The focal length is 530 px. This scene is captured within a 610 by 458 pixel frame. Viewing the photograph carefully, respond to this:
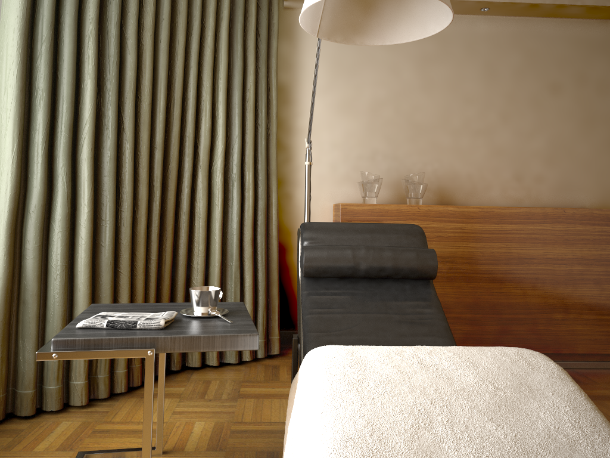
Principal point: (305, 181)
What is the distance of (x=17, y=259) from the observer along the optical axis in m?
2.15

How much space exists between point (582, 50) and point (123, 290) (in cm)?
320

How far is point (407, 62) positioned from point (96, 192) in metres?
2.11

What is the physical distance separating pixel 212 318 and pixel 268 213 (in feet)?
5.04

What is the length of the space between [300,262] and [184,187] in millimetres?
875

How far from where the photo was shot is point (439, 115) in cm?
343

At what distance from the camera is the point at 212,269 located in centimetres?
283

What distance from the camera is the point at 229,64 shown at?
2974mm

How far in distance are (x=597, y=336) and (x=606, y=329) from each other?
64 mm

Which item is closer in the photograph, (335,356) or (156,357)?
(335,356)

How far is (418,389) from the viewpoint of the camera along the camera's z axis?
3.64 ft

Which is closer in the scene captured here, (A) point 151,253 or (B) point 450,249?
(A) point 151,253

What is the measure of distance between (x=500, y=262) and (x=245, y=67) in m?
1.82

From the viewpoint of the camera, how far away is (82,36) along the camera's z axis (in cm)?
230

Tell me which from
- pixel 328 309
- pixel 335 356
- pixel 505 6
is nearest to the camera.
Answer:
pixel 335 356

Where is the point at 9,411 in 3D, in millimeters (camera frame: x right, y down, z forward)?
(-1180, 920, 2104)

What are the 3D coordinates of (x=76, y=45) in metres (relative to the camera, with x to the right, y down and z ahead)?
(-0.98, -0.58, 2.26)

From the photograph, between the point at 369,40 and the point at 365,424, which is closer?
the point at 365,424

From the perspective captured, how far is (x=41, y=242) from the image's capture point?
2.15 m

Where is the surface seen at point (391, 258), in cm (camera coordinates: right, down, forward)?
(36, 32, 216)

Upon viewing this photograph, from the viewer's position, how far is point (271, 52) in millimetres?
3178

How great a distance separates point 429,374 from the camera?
1158 mm

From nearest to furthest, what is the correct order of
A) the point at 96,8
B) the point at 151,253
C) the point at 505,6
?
the point at 96,8, the point at 151,253, the point at 505,6
